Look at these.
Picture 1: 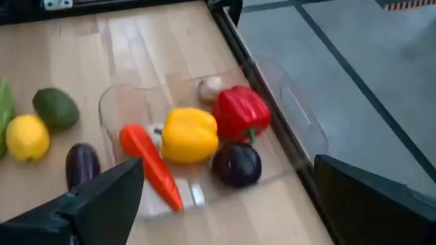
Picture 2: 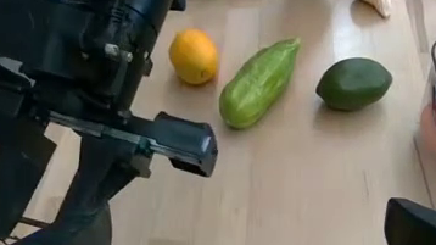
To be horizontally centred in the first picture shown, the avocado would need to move right.
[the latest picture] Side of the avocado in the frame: right.
